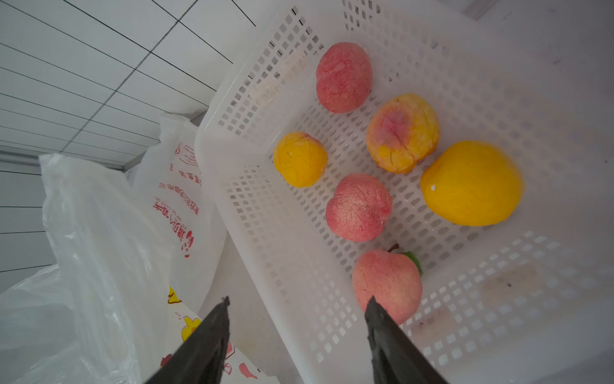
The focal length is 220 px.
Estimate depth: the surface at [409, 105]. Approximately 19.4 centimeters.
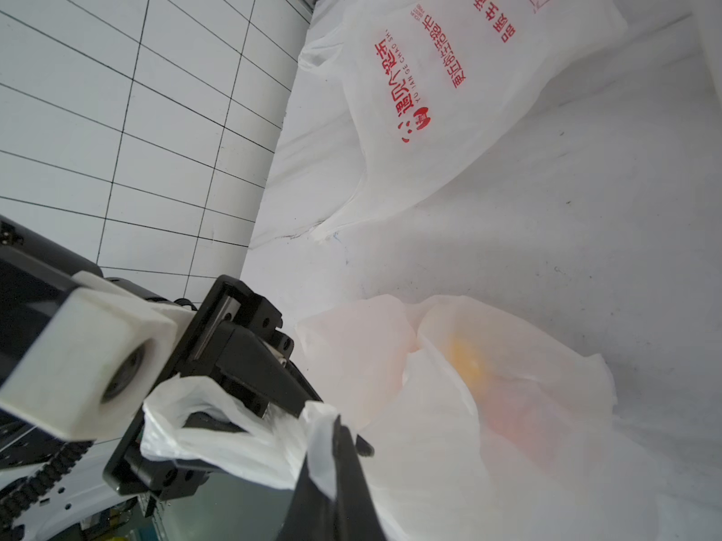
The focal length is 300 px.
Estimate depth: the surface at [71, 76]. Approximately 40.7 centimeters.
